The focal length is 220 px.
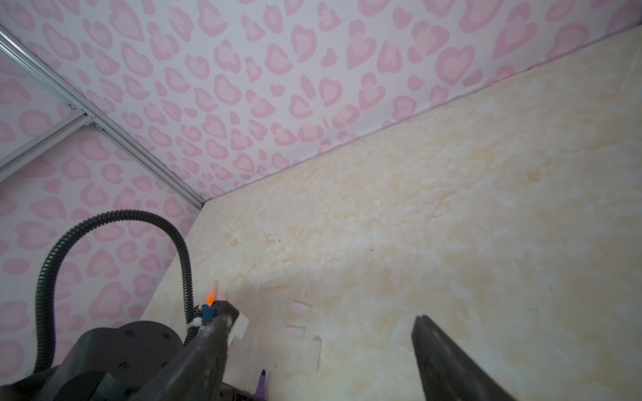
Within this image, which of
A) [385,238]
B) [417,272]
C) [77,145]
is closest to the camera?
[417,272]

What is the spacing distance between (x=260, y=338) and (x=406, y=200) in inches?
12.97

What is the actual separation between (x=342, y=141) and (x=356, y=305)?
1.389 ft

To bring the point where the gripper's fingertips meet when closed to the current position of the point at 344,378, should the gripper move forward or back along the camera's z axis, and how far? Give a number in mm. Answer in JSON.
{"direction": "forward", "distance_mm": 182}

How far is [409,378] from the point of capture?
246 mm

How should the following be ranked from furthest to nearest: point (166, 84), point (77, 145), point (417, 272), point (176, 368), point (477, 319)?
point (77, 145)
point (166, 84)
point (417, 272)
point (477, 319)
point (176, 368)

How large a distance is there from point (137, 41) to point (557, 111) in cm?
84.4

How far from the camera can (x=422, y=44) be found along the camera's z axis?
18.08 inches

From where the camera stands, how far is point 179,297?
21.77 inches

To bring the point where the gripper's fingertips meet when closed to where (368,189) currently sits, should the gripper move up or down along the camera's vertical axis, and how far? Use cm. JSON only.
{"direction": "up", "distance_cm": 7.3}

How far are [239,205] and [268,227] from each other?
0.195 m

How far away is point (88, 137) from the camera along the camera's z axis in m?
0.644

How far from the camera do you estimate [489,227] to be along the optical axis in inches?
11.78

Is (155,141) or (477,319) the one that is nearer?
(477,319)

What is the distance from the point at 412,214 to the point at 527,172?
0.528 feet

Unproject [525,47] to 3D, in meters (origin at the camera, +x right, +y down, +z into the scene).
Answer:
(0.408, -0.284, 0.441)

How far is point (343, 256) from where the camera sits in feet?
1.270

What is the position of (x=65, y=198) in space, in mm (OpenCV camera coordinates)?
(-654, -6, 576)

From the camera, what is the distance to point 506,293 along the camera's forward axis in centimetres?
24.9

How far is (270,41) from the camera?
490 mm

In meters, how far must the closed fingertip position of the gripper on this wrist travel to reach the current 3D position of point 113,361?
0.162

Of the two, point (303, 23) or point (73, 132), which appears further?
point (73, 132)

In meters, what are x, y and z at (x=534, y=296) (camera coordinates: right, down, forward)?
(0.228, 0.094, 0.236)

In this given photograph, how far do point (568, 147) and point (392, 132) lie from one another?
292mm

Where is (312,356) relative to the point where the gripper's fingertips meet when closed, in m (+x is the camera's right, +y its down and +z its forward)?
(-0.009, 0.151, 0.216)

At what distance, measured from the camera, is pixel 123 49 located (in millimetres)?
535

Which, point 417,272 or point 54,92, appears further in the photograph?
point 54,92
